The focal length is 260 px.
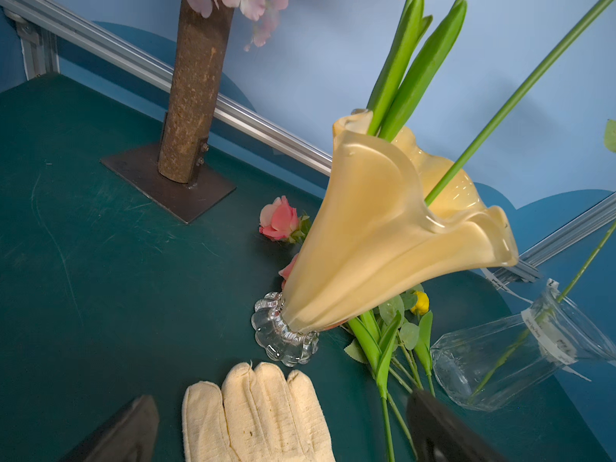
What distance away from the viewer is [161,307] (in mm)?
241

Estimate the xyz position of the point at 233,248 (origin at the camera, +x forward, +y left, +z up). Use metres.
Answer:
(0.341, 0.102, -0.023)

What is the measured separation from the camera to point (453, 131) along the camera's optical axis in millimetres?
566

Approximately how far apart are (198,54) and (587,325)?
0.540 metres

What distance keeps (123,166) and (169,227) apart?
10.9cm

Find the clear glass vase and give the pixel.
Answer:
(518, 351)

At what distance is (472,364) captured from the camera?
0.367 meters

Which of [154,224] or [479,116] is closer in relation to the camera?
[154,224]

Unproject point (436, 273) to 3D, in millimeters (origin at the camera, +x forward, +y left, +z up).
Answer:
(185, -86, -28)

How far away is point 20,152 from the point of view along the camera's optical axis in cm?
26.5

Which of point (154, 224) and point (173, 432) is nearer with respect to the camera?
point (173, 432)

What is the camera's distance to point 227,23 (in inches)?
10.58

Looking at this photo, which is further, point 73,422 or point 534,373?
point 534,373

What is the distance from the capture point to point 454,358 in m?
0.381

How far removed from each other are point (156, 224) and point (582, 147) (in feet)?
2.736

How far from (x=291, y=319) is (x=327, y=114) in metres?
0.396

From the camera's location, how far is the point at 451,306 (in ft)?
1.809

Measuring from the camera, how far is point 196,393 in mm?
205
